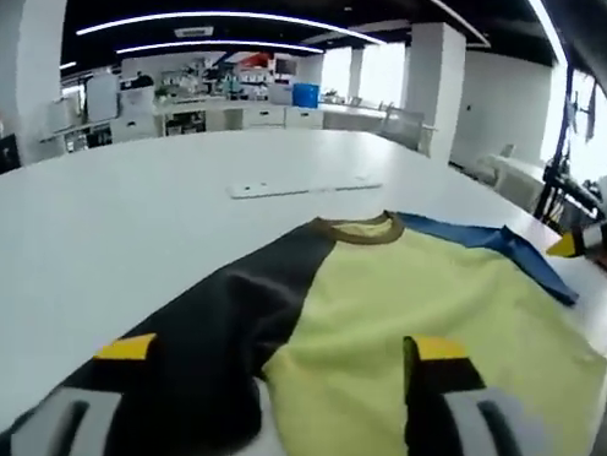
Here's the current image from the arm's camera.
The point at [229, 68] vs the point at [466, 68]: is the first one nearer the camera?
=> no
Which lies at the greater depth: the point at [158, 115] or the point at [400, 39]?
=> point at [400, 39]
Kindly provide the distance between the point at [229, 68] and the point at [466, 68]. I need it in meters. Leave out the unit.
=> 5.35
Give me the range from the camera to the point at [277, 65]. I need it in meters. Leave out the unit.
=> 4.59
